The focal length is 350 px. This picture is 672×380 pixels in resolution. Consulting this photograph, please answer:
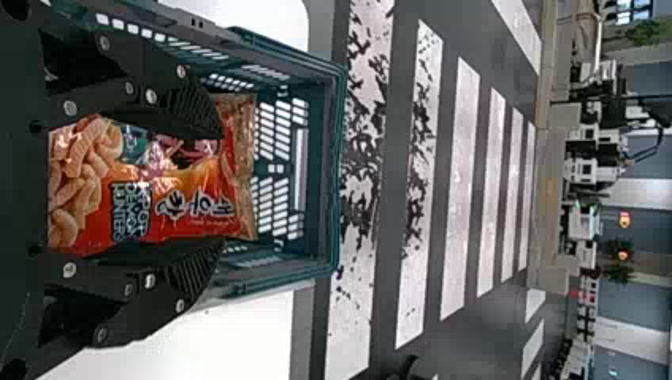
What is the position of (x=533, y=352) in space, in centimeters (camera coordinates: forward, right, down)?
(631.9, 365.7, 305.1)

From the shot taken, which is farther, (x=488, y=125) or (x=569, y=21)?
(x=569, y=21)

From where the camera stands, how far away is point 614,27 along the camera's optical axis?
1032.1 centimetres

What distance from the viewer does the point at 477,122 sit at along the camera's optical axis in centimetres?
331.4

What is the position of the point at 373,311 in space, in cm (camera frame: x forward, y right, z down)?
(208.1, 22.4, 74.6)

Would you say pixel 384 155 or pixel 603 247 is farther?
pixel 603 247

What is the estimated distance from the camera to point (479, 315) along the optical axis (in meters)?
3.717

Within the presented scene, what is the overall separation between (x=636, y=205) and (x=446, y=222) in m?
11.336

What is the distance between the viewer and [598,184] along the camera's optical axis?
332.31 inches

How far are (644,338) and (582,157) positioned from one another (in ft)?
24.543

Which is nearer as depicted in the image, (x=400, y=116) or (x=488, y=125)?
(x=400, y=116)

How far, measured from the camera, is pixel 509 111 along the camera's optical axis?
13.684 feet

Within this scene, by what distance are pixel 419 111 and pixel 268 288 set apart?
2.278 m

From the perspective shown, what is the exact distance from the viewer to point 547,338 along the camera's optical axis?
299.25 inches

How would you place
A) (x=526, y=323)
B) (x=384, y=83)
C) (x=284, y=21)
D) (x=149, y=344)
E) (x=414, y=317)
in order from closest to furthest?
(x=149, y=344) → (x=284, y=21) → (x=384, y=83) → (x=414, y=317) → (x=526, y=323)

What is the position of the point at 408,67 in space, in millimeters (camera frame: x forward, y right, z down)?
(2241, 470, -793)

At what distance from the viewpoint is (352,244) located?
1886 millimetres

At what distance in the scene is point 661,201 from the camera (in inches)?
399.50

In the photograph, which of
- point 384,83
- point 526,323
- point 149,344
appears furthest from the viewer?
point 526,323

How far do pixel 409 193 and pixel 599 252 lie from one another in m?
12.127

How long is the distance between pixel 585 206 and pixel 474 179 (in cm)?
573.9

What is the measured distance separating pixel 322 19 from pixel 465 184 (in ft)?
6.920

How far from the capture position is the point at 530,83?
491.6cm
